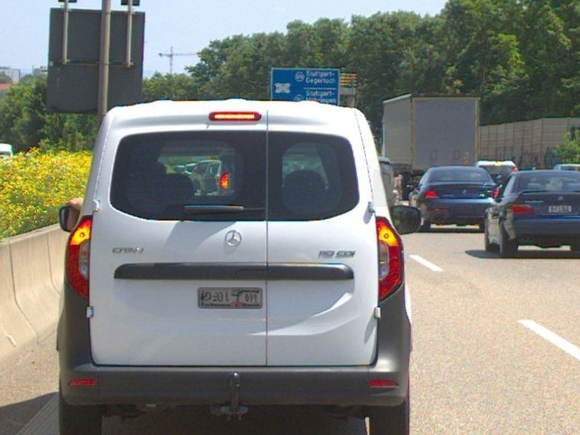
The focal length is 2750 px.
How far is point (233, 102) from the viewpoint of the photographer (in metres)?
13.6

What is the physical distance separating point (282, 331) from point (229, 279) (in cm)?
37

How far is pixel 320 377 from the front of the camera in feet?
43.1

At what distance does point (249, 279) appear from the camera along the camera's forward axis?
13.1 meters

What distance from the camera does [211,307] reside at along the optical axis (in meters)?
13.2

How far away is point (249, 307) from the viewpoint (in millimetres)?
13169

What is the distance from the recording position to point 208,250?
13.1 meters

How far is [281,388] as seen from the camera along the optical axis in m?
13.1

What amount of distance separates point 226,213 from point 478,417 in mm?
3449

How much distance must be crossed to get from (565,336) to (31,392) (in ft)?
23.3

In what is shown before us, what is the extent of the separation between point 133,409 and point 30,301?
27.4ft

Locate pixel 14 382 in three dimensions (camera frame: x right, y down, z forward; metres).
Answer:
(-1.82, 1.08, 18.12)

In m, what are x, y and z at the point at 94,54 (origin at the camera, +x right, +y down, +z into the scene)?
(-3.73, -3.08, 52.44)

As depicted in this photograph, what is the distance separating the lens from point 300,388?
13075 mm

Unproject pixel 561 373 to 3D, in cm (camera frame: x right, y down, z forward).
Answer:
(192, 110, 1938)

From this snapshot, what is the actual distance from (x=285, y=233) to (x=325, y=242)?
0.19 metres

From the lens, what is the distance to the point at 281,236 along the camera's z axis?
13.2 m
